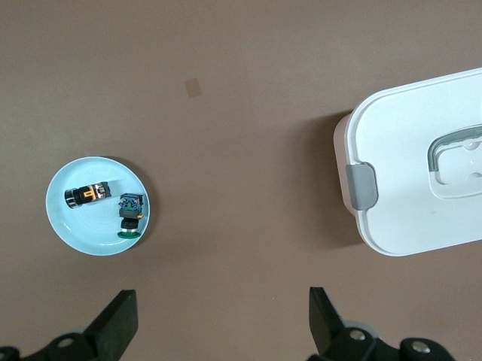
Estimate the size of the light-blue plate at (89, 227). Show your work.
True size ~ 18.4 cm
Opposite edges: (46, 206), (148, 206)
Size in pixels = 148 - 46 = 102 px
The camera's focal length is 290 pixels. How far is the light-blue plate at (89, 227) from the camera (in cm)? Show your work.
Distance from the camera = focal length * true size / size in pixels = 290 * 18.4 / 102 = 52.3 cm
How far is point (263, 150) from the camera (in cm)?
53.1
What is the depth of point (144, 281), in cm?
57.2
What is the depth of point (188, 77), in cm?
50.6
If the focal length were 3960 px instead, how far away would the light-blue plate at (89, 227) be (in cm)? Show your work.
Distance from the camera = focal length * true size / size in pixels = 3960 * 18.4 / 102 = 714.4 cm
